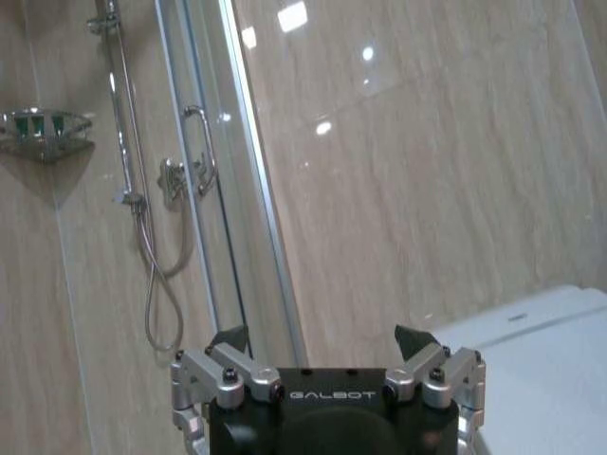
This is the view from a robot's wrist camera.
I'd like the distance from the camera to point (516, 222). Reply in plain English.
Point (516, 222) has a depth from the camera of 0.891 m.
Distance of point (45, 201) from the lens? Reply in plain English.
Seen from the camera, point (45, 201) lies at a depth of 1.074 m.
Next: point (54, 227) or point (439, 201), which is closer to the camera? Reply in plain English.
The nearer to the camera, of point (54, 227) and point (439, 201), is point (439, 201).
distance camera point (575, 124)
Reply in plain English.
The distance from the camera to point (575, 124) comes out to 0.877 m.
I want to know how far point (151, 397) is from the camera. Reply in plain English.
From the look of it, point (151, 397) is 1.024 m from the camera.
